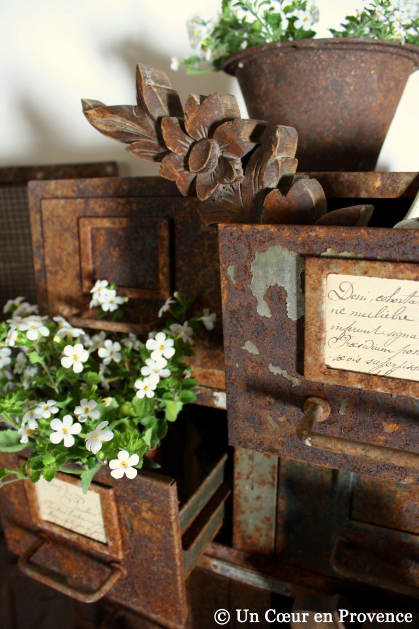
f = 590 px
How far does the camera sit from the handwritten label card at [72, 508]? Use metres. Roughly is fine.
0.47
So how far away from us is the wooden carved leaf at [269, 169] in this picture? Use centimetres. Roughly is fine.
37
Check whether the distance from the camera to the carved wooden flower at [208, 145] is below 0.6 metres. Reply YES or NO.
YES
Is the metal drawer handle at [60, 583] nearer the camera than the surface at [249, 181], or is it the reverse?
surface at [249, 181]
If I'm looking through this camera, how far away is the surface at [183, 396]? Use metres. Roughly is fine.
0.48
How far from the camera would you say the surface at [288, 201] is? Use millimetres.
357
